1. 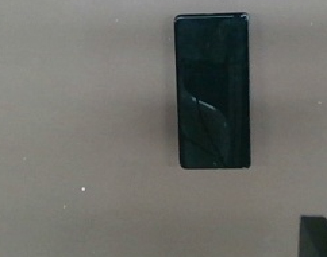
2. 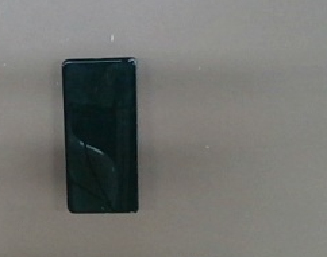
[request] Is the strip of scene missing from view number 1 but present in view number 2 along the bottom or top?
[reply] top
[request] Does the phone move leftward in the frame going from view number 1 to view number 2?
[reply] yes
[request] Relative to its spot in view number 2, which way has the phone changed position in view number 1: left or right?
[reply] right
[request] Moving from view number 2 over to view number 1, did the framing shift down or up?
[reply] down
